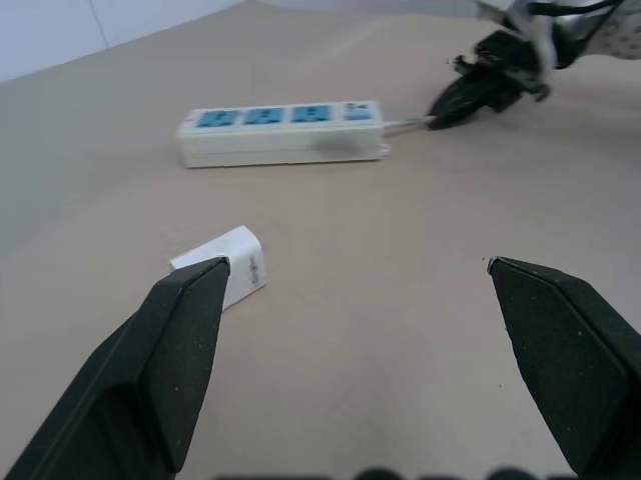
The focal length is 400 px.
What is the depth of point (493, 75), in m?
0.341
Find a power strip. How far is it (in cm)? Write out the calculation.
Location: (342, 130)
Edge pixels: (178, 139), (383, 129)
Apparent span = √((383 − 178)² + (139 − 129)²) = 205 px
Real span ≈ 16.2 cm
Depth = focal length × real span ÷ apparent span = 400 × 16.2 ÷ 205 = 31.6 cm
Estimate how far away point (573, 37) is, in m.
0.304
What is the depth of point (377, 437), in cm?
16.0
